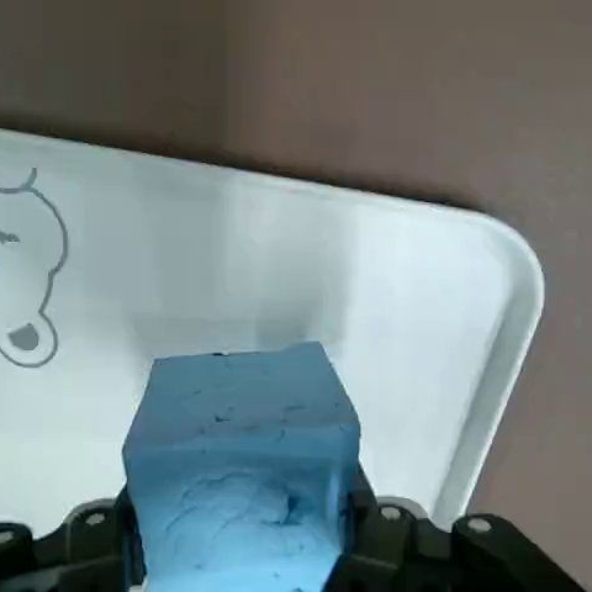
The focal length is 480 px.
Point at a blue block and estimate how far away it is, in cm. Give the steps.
Pixel: (243, 443)
Edges: (125, 467), (357, 467)
Size in pixels = 357 - 125 = 232 px
True size ≈ 6.3 cm
Depth = focal length × true size / size in pixels = 480 × 6.3 / 232 = 13.0 cm
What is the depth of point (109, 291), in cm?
19.5
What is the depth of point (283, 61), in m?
0.161
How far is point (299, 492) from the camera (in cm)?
13.1
